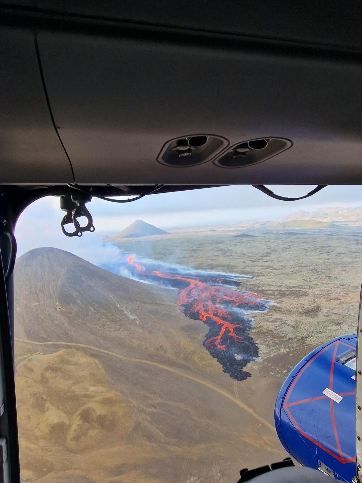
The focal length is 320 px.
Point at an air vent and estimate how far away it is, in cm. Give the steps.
Location: (253, 152)
Opposite edges: (214, 163), (290, 141)
Span in pixels = √((290 − 214)² + (163 − 141)²) = 79 px
Real span ≈ 12.8 cm
Distance from the camera = focal length × real span ÷ span in pixels = 320 × 12.8 ÷ 79 = 51.8 cm
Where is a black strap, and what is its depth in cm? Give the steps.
Location: (284, 198)
Opposite edges: (252, 185), (325, 187)
Span in pixels = √((325 − 252)² + (187 − 185)²) = 73 px
Real span ≈ 15.3 cm
Distance from the camera = focal length × real span ÷ span in pixels = 320 × 15.3 ÷ 73 = 67.1 cm
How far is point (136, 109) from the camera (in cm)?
44.6
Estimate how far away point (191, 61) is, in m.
0.42
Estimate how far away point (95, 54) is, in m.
0.41
